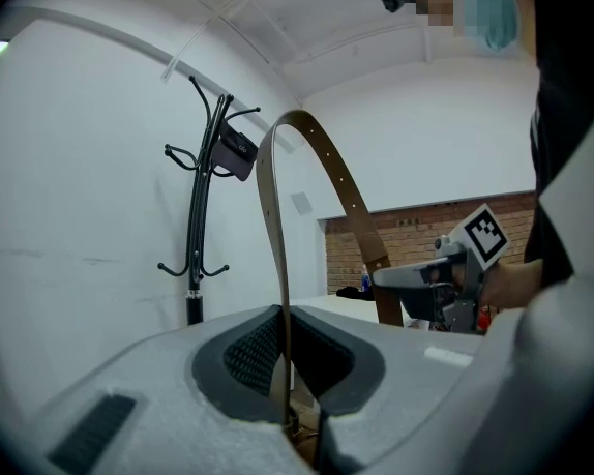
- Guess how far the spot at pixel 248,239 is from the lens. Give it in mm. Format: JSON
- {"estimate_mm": 966}
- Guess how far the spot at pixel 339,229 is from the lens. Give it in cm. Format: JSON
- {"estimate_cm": 153.2}
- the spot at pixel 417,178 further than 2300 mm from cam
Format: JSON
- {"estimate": false}
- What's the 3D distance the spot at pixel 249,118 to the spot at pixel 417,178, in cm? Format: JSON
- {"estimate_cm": 144.6}
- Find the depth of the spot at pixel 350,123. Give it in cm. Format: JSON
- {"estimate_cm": 139.2}
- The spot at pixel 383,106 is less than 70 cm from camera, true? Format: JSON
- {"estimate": false}
